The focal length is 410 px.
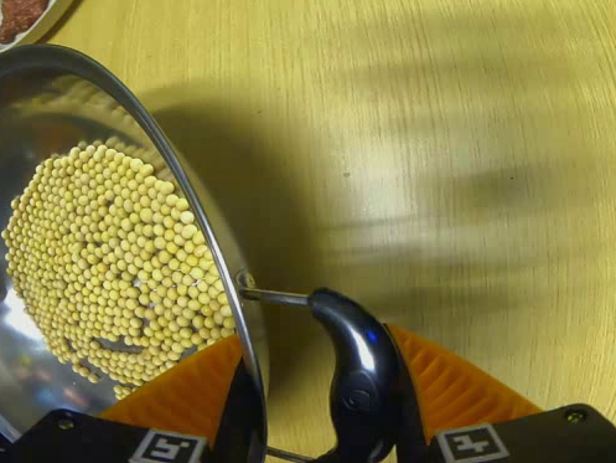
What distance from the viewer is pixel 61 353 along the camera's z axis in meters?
0.212

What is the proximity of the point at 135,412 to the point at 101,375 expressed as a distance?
15.1cm

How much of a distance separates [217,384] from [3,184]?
20.0 cm

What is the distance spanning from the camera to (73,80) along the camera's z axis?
132 millimetres

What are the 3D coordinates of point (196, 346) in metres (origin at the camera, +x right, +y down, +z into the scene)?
(-0.053, 0.065, 0.180)

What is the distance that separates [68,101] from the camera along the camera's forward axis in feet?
0.492

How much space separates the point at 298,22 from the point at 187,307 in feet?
0.522

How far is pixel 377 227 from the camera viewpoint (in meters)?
0.157

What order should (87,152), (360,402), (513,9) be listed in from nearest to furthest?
(360,402), (513,9), (87,152)

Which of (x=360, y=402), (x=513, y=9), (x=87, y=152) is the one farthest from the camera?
(x=87, y=152)

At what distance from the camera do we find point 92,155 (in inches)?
7.27

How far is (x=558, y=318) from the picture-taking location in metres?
0.137

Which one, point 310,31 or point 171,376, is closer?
point 171,376

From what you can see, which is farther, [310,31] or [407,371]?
[310,31]

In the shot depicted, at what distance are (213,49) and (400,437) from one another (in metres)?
0.195

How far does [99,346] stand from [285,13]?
22.6 centimetres

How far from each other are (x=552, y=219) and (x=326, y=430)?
145 millimetres

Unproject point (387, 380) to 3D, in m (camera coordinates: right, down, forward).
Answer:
(0.020, 0.044, 0.094)

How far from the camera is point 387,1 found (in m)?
0.147

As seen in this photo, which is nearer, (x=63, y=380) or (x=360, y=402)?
(x=360, y=402)

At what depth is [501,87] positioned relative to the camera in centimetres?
13.7

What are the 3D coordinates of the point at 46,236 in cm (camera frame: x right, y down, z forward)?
(-15.7, 1.0, 20.3)

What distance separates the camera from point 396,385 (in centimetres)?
9.5
